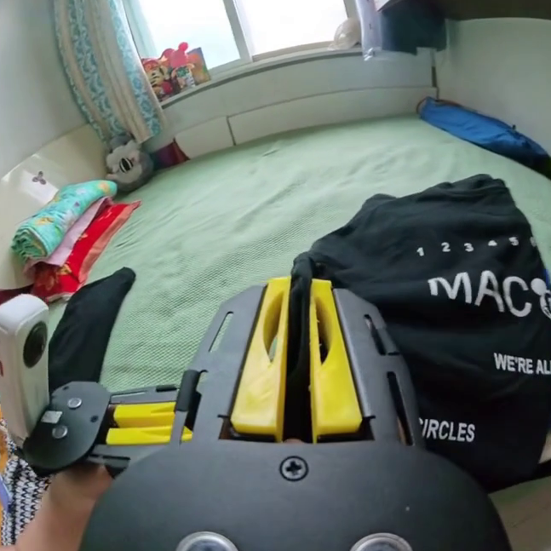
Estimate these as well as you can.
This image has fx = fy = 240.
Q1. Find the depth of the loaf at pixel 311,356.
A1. The camera can't see the loaf from here.

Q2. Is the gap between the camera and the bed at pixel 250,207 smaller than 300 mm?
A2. no

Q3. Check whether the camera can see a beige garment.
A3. no

